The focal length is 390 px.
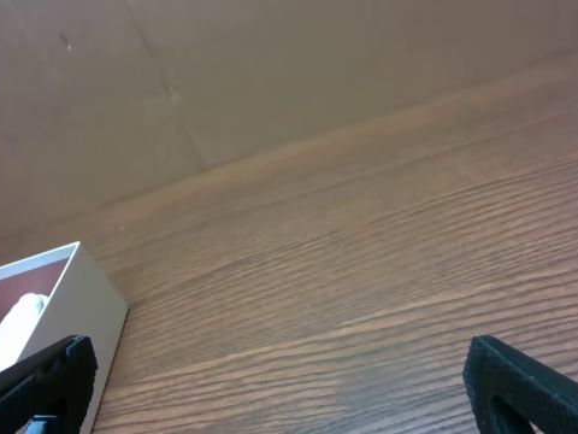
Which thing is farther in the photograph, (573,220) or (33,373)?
(573,220)

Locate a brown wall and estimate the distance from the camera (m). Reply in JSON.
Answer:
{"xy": [255, 72], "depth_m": 0.557}

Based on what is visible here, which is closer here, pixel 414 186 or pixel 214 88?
pixel 414 186

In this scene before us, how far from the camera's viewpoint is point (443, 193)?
15.95 inches

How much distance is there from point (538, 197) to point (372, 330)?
0.673 feet

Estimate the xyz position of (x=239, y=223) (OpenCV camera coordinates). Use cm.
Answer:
(-6.1, 0.8, 47.4)

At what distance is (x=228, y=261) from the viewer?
1.374 feet

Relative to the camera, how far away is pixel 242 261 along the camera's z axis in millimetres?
411

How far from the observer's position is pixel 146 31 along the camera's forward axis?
1.677 feet

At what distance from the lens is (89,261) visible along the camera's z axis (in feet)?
1.178

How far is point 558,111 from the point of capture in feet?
1.539

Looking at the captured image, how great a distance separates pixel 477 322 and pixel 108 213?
1.766ft

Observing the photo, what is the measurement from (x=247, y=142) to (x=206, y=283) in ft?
0.931

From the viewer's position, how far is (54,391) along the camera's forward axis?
80mm

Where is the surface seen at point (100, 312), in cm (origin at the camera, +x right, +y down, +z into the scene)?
(-17.3, 8.8, 35.2)

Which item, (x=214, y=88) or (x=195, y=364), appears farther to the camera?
(x=214, y=88)

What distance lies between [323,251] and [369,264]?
51 millimetres

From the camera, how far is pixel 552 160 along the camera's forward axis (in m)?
0.398
